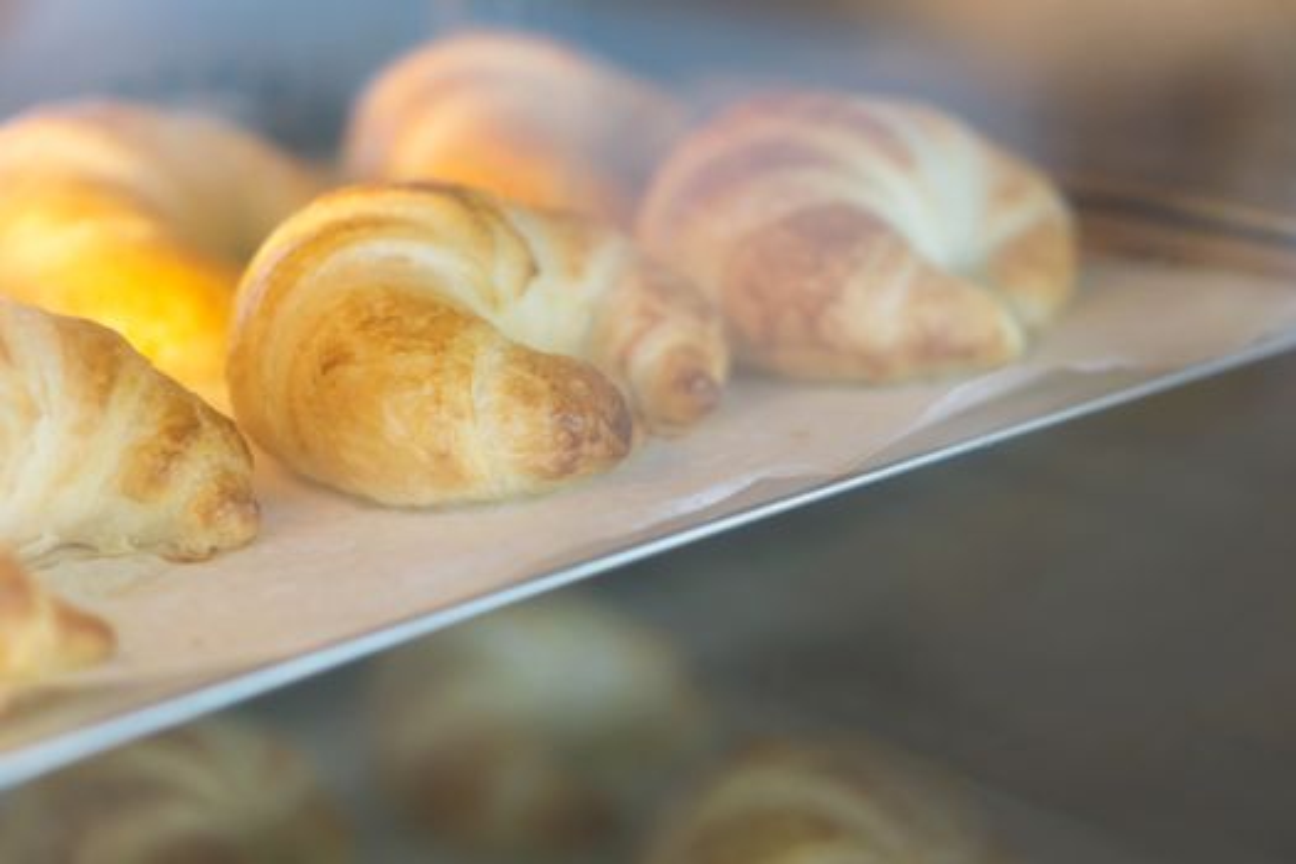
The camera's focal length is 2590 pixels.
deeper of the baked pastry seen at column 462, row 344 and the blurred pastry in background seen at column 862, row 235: The blurred pastry in background
